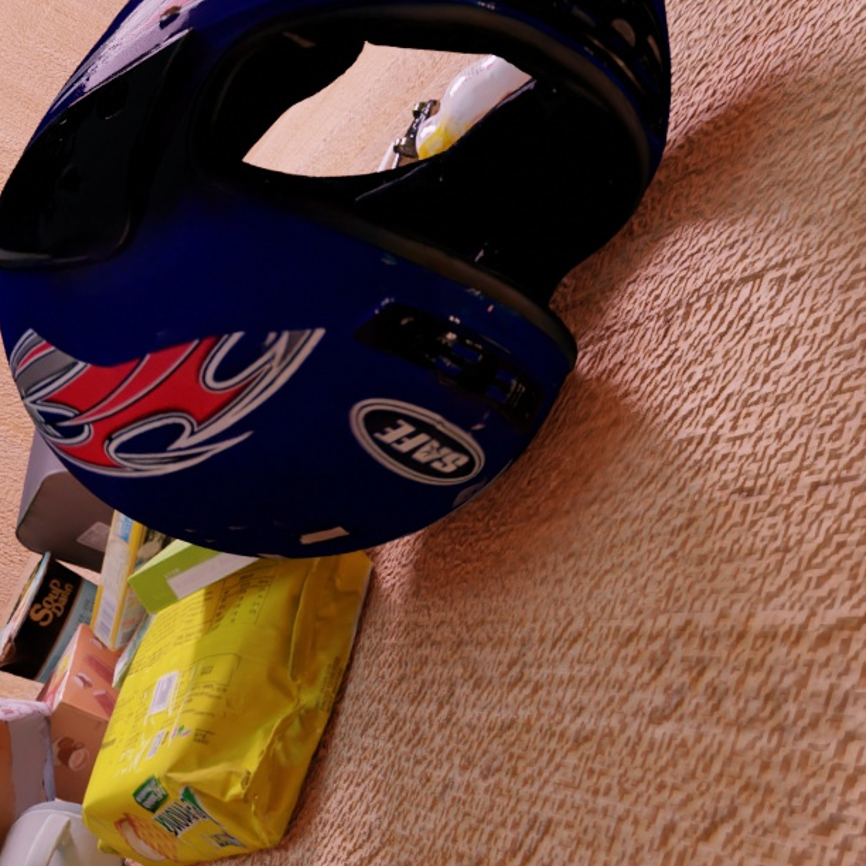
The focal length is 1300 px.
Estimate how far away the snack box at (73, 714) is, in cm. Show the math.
Opposite edges: (104, 645), (53, 795)
Actual span ≈ 12.4 cm
Span in the image = √((104 - 53)² + (795 - 645)²) = 158 px
Distance = focal length · actual span / span in the image = 1300 · 12.4 / 158 = 102.0 cm
